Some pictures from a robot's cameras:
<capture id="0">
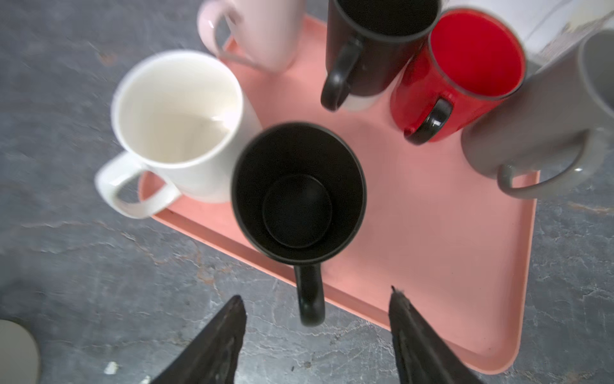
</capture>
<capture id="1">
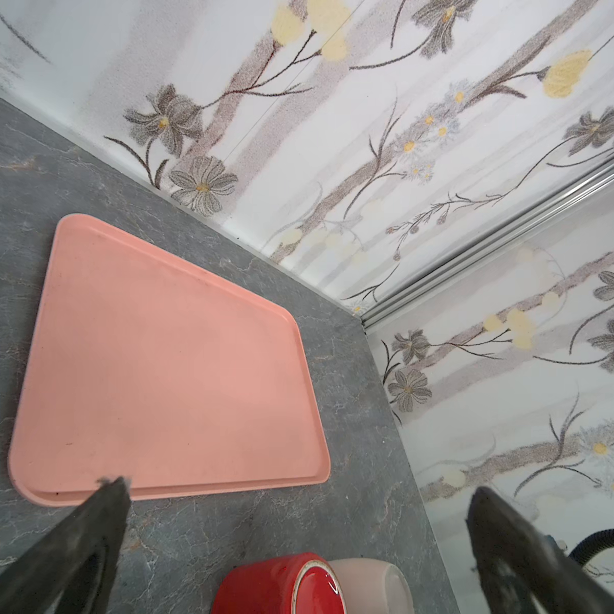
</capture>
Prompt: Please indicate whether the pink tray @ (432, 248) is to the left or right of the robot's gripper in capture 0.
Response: right

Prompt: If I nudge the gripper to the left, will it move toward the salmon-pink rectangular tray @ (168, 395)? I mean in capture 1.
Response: yes

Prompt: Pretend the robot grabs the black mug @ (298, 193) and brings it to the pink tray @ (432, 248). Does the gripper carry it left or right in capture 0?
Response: right

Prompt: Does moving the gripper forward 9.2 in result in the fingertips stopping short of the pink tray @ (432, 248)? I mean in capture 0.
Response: no

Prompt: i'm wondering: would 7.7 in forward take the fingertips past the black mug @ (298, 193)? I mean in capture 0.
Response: yes

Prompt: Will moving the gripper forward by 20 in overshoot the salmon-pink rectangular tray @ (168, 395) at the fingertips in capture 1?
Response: yes

